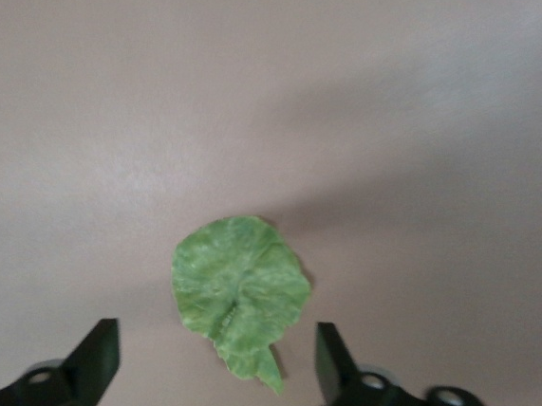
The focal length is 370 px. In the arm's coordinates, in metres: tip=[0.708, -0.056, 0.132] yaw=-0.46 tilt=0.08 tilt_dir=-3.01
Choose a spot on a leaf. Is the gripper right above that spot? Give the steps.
Leaf: at (241, 289)
Going straight down, the gripper lands at: (239, 260)
Error right in the image ≈ 0.002 m
Error up in the image ≈ -0.024 m
Image right, in the arm's axes = (cos(yaw), sin(yaw)) = (cos(-0.46), sin(-0.46)) = (0.896, -0.444)
Image up, in the arm's axes = (-sin(yaw), cos(yaw)) = (0.444, 0.896)
Move = error right * image right + error up * image up = 0.002 * (0.896, -0.444) + (-0.024) * (0.444, 0.896) = (-0.009, -0.022) m
Goal = tip + move = (0.708, -0.056) + (-0.009, -0.022) = (0.699, -0.078) m
Distance to move = sqrt((-0.009)^2 + (-0.022)^2) = 0.024 m
Lined up (within 0.02 m)? 0.024 >= 0.02, so no
